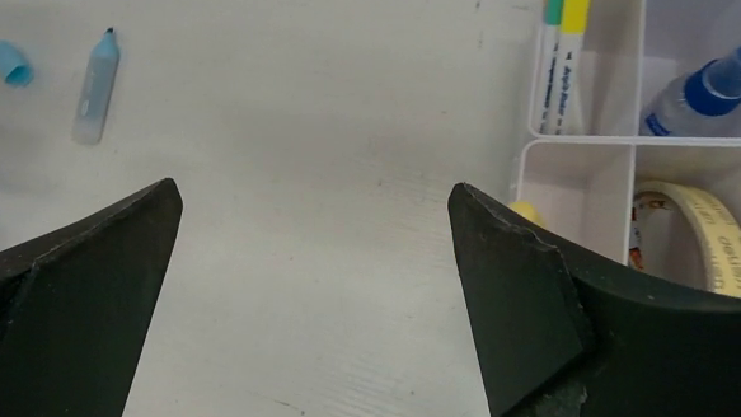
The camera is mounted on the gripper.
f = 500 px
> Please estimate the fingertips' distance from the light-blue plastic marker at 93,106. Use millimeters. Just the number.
328
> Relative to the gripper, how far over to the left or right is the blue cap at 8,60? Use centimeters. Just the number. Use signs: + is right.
-28.5
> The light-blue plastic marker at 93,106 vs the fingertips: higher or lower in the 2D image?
higher
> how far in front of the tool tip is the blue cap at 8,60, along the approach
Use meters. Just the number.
0.247
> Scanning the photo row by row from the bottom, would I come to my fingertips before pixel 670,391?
no
